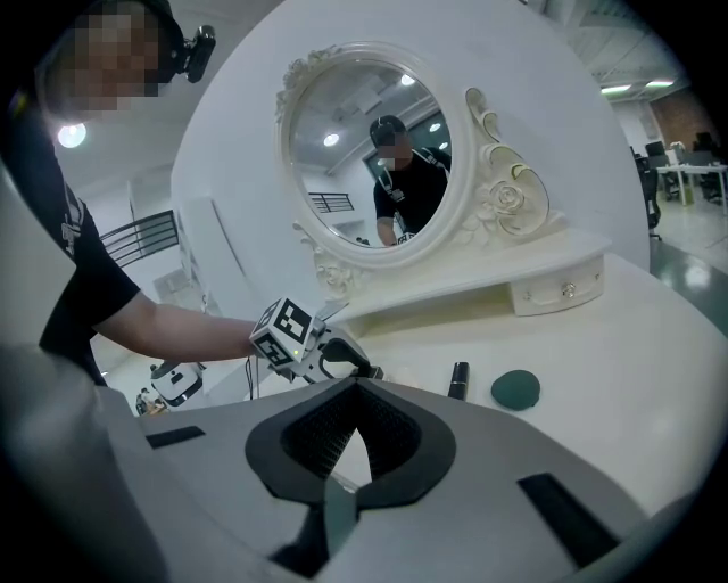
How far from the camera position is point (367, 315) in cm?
52.3

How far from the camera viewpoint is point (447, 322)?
13.71 inches

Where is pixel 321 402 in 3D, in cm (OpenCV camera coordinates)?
(-1.9, 5.2, 7.1)

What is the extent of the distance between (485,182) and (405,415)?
0.400 meters

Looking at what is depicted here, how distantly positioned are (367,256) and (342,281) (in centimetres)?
13.7

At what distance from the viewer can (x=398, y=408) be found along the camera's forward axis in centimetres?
6.6

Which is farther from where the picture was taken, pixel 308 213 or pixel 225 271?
pixel 225 271

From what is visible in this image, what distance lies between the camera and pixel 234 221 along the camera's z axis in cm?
84.1

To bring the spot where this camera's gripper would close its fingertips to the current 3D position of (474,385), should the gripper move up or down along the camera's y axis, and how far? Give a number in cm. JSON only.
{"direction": "down", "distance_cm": 7.0}

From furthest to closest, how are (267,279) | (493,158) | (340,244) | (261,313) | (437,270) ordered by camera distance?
(261,313) > (267,279) > (340,244) > (437,270) > (493,158)

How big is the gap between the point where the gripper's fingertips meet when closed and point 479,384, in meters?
0.189

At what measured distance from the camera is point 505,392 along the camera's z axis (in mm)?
144

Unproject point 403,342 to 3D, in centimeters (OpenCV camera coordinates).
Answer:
(9.1, 11.2, 37.0)

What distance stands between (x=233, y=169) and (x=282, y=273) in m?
0.667

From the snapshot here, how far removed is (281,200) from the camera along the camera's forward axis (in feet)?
1.967

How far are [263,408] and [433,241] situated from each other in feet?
1.306

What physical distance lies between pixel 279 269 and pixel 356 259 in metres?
0.483

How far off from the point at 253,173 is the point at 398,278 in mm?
807

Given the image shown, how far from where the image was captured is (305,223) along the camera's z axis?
1.742ft

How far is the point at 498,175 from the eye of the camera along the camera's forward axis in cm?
24.1

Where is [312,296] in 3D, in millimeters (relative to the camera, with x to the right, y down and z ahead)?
(-216, 21, 727)

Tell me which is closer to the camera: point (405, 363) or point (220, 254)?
point (405, 363)

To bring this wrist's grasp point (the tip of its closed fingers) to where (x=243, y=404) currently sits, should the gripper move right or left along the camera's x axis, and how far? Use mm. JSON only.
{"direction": "left", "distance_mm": 46}

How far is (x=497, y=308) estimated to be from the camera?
293 millimetres

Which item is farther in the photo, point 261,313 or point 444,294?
point 261,313

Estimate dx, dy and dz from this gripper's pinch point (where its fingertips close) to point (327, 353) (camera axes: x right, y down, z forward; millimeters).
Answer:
(-61, 65, 209)

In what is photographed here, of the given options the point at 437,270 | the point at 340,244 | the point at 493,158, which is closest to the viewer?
the point at 493,158
